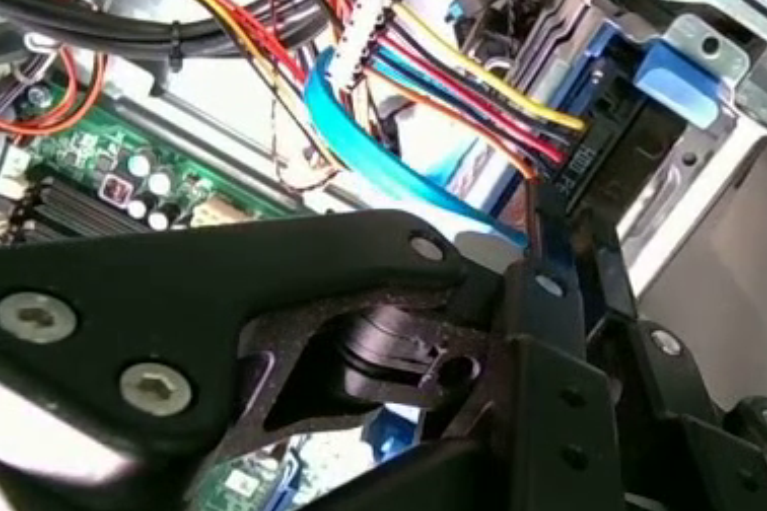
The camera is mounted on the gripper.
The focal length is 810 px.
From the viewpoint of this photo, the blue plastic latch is 15.2 centimeters away.
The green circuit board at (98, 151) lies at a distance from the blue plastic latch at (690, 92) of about 24.9 centimeters.
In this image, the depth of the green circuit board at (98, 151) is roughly 30.9 centimeters.
